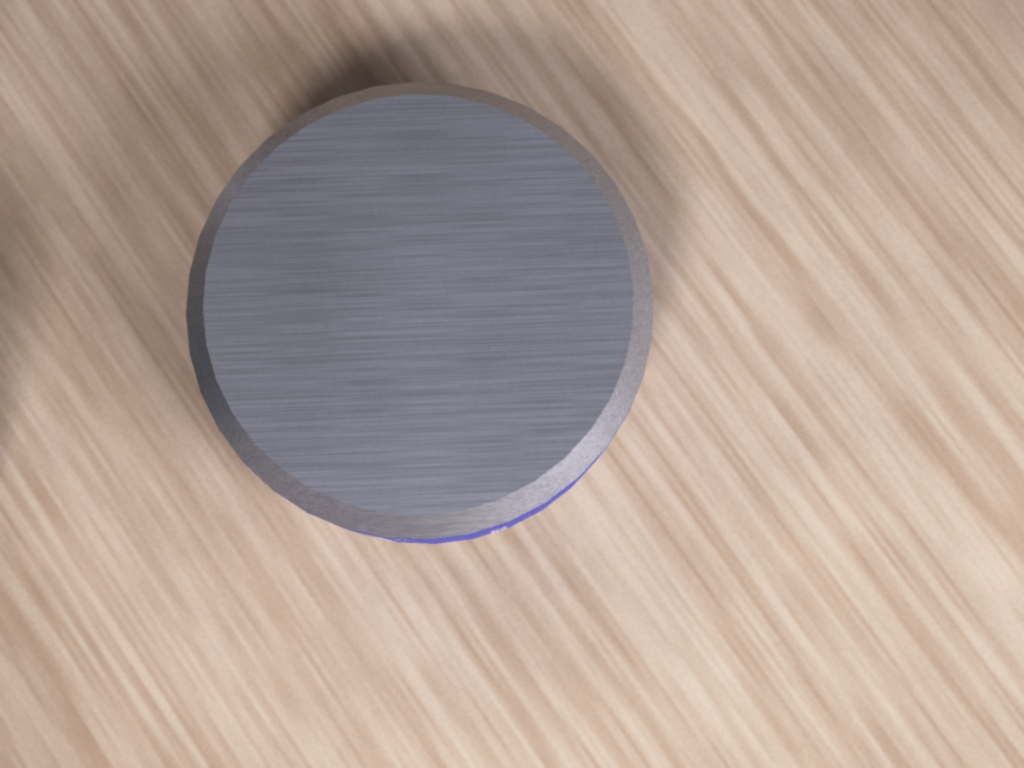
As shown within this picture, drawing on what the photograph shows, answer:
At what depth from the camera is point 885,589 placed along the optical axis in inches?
9.96

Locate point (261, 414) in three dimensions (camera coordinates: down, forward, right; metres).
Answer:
(0.005, 0.222, -0.044)

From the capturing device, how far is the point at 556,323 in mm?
225

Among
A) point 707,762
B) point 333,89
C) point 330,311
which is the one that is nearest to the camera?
point 330,311

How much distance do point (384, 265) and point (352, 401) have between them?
0.083 ft

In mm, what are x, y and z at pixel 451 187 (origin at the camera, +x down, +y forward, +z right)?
(-36, 229, -11)

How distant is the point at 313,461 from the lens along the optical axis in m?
0.221

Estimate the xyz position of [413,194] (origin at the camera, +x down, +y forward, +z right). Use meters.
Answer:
(-0.034, 0.229, -0.018)

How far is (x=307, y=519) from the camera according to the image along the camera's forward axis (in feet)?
0.834

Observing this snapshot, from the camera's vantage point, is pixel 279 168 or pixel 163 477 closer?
pixel 279 168

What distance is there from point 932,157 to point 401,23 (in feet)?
0.382

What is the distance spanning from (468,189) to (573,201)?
0.019m

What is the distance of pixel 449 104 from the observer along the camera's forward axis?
23.1 centimetres

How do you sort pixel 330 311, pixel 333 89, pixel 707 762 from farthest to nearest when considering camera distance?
pixel 333 89, pixel 707 762, pixel 330 311

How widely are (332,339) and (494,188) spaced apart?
4.0 centimetres

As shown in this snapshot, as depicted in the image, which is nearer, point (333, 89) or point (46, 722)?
point (46, 722)

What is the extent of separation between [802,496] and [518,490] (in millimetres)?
68

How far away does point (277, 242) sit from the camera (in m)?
0.227

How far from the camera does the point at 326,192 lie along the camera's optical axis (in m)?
0.228

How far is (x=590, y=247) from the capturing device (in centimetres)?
22.7

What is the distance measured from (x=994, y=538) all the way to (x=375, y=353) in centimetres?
13.1

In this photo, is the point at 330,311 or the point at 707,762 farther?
the point at 707,762

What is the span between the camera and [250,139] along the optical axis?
0.874 ft
